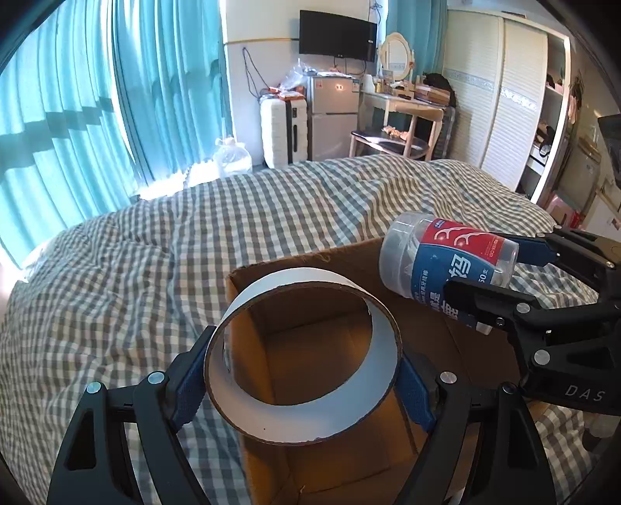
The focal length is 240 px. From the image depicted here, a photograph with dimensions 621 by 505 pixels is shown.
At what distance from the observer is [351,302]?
0.775ft

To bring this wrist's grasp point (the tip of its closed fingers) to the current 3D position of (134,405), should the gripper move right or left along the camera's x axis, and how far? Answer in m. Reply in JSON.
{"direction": "left", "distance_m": 0.052}

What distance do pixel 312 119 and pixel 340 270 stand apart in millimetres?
1724

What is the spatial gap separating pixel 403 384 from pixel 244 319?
126mm

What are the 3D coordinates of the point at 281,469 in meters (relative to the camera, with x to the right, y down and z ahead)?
(-0.015, 0.151, 0.130)

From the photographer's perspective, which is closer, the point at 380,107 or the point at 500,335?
the point at 500,335

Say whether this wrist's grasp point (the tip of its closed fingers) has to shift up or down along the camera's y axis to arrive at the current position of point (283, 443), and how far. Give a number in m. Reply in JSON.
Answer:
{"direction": "down", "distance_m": 0.048}

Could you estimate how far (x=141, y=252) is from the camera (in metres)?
0.318

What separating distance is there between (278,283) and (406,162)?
1.716 feet

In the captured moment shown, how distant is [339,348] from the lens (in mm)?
231

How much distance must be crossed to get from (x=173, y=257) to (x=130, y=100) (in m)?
1.963

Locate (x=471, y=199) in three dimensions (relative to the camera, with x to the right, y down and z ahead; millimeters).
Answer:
(394, -156, 435)

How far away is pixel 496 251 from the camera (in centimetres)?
9.6

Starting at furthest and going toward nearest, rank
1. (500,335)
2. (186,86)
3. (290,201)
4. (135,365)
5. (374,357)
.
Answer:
(186,86)
(290,201)
(135,365)
(500,335)
(374,357)

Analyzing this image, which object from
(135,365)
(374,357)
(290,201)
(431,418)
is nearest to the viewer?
(431,418)

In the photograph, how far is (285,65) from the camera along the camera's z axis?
4.698ft

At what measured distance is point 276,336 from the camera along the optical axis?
0.786ft

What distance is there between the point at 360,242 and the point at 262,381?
136mm

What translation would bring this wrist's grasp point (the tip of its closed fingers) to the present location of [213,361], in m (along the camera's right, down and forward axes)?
(-0.036, 0.004, -0.042)

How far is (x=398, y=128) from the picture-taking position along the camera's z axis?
1.614 meters

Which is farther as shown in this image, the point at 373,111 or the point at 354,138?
the point at 373,111

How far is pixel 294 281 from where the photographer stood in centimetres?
8.4

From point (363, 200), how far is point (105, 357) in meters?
0.415

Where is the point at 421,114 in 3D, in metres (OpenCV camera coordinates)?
(0.690, -0.870, 1.038)

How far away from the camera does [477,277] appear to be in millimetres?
101

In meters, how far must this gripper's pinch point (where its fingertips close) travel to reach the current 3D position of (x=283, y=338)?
0.117

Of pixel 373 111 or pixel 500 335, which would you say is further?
pixel 373 111
